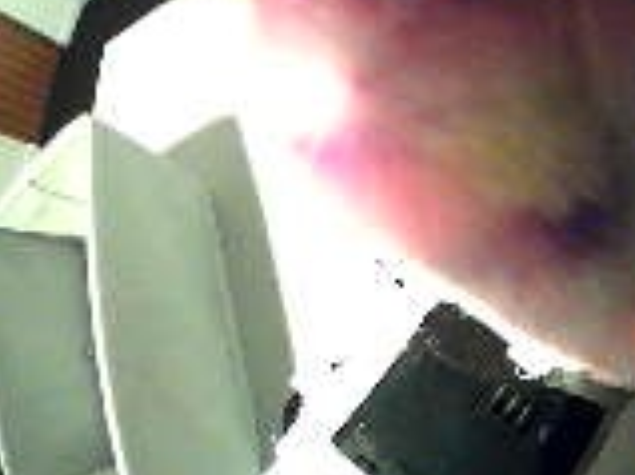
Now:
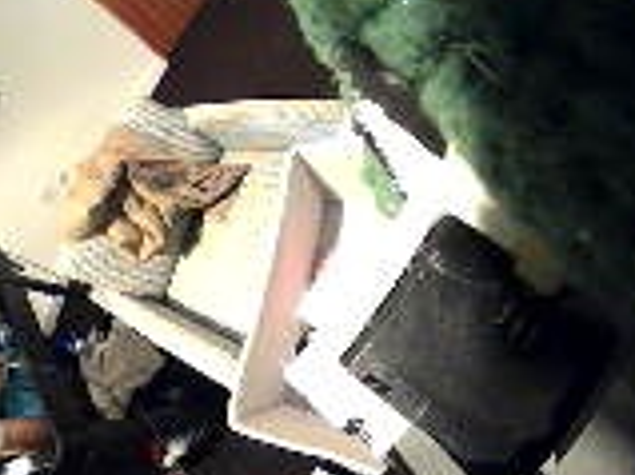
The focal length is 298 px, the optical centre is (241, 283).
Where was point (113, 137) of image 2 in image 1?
out of view
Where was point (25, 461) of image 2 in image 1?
out of view
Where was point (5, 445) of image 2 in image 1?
out of view
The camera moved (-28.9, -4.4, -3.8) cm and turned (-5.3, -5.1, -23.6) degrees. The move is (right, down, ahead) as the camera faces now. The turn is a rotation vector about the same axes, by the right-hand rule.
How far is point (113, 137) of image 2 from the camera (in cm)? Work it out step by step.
Same point in image 1: out of view, so can't triangulate
Estimated depth ≈ 85.5 cm
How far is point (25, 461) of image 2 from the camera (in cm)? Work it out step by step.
Same point in image 1: out of view, so can't triangulate
Estimated depth ≈ 51.5 cm
